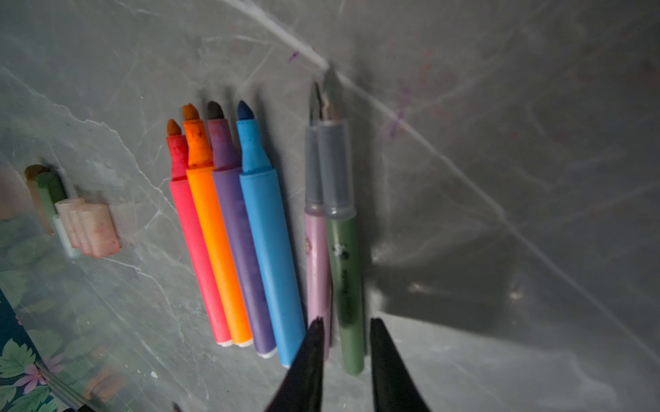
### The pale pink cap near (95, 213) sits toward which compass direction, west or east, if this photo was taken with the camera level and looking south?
east

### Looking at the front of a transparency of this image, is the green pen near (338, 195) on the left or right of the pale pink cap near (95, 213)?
right

